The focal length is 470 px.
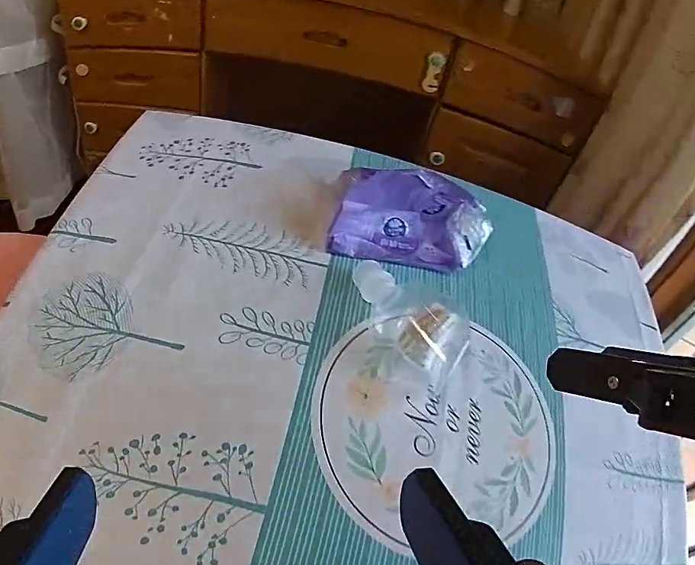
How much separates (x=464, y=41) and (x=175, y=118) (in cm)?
59.7

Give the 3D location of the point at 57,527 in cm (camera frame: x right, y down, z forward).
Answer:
(-6.0, 5.1, 7.5)

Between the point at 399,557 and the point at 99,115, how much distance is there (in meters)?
1.127

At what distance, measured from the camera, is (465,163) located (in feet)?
3.333

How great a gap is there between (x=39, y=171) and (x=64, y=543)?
1.284m

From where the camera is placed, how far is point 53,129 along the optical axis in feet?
3.376

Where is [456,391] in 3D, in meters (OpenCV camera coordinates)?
(0.087, 0.081, 0.353)

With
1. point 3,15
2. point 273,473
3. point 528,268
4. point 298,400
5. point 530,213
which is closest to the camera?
point 273,473

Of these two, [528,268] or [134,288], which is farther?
[528,268]

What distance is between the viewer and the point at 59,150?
108.8 cm

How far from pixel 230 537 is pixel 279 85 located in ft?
2.998

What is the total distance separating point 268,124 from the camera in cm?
104.4

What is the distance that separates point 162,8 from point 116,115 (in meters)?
0.322

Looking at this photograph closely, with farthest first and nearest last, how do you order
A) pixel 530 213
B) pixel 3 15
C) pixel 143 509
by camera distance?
pixel 3 15, pixel 530 213, pixel 143 509

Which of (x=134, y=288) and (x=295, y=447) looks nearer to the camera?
(x=295, y=447)

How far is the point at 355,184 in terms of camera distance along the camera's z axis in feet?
1.247

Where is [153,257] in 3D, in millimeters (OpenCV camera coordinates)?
(-158, -23, 364)

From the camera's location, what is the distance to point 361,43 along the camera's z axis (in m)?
0.841

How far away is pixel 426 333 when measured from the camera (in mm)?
335

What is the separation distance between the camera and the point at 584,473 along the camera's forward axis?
13.22 inches

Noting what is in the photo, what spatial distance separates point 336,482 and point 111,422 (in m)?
0.155

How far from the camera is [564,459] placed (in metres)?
0.340

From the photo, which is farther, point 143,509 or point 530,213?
point 530,213
